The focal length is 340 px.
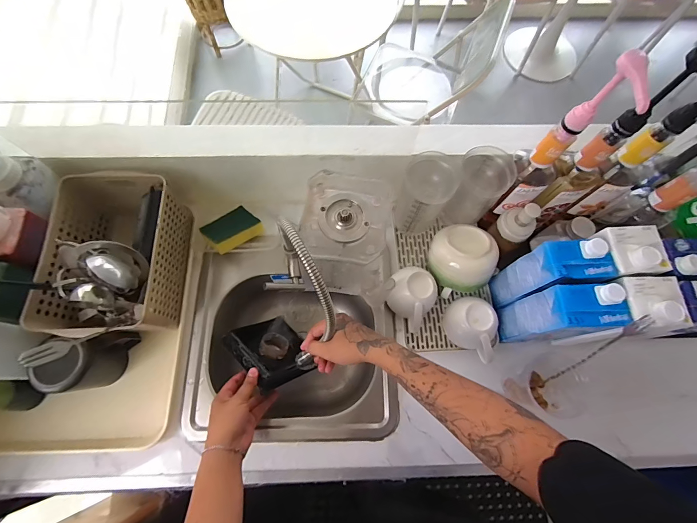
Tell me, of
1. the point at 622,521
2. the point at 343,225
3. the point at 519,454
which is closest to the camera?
the point at 622,521

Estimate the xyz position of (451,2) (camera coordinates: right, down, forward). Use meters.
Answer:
(0.536, -1.352, 1.761)

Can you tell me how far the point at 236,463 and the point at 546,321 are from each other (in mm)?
477

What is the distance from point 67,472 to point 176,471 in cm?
16.9

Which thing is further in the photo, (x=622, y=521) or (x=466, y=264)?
(x=466, y=264)

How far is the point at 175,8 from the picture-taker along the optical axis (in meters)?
1.691

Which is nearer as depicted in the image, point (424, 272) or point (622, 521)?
point (622, 521)

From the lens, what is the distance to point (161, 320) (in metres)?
0.551

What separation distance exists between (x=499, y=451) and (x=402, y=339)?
0.263m

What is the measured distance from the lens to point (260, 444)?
1.876 ft

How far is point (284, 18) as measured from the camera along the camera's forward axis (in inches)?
44.40

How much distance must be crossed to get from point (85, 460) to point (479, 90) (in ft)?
7.638

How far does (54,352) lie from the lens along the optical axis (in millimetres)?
347

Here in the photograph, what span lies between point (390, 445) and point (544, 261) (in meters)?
0.385

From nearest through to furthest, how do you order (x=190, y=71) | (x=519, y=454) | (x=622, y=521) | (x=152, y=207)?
(x=622, y=521) < (x=519, y=454) < (x=152, y=207) < (x=190, y=71)

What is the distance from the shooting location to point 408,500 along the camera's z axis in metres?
0.581

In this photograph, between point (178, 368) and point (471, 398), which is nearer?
point (471, 398)

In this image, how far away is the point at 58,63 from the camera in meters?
1.044

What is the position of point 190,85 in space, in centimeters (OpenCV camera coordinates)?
(-87.7, -97.5, 186.9)

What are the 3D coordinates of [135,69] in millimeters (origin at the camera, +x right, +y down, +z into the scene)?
(-896, -807, 1418)

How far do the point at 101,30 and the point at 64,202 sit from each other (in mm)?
1111

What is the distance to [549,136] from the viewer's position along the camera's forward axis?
488mm

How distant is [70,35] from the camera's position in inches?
42.86
